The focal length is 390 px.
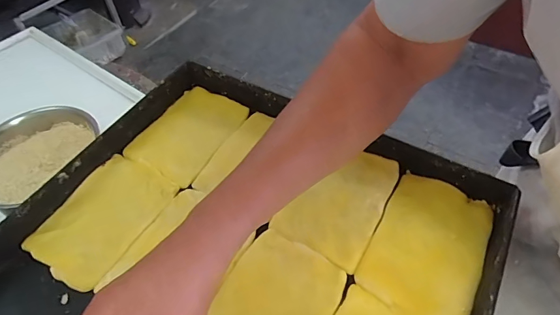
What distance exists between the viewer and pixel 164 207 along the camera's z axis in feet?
1.346

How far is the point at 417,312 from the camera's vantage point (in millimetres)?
339

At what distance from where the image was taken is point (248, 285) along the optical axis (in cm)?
34.7

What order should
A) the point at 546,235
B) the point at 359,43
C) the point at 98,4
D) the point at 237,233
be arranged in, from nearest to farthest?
the point at 237,233, the point at 359,43, the point at 546,235, the point at 98,4

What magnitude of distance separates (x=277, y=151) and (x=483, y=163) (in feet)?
4.946

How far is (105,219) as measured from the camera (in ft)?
1.305

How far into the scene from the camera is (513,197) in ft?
1.235

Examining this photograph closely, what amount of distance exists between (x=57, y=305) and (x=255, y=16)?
196.5cm

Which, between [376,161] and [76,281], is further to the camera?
[376,161]

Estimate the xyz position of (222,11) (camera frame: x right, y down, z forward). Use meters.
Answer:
(-0.301, -0.769, 2.072)

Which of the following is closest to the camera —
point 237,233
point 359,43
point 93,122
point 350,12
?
point 237,233

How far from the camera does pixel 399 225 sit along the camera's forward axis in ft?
1.288

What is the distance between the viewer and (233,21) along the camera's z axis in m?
2.055

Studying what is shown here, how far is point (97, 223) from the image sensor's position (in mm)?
395

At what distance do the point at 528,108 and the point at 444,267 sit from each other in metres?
1.657

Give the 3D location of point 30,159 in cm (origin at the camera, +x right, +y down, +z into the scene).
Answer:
(-30.6, 0.2, 48.2)

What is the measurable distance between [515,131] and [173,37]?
1598 millimetres

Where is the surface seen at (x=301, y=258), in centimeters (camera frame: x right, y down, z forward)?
(2.0, 9.5, 36.8)

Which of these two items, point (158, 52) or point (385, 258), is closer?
point (385, 258)

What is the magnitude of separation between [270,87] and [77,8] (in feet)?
2.912

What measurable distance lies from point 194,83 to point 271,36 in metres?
1.587

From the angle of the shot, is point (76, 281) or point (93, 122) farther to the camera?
point (93, 122)

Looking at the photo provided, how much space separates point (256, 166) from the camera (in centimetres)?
30.5
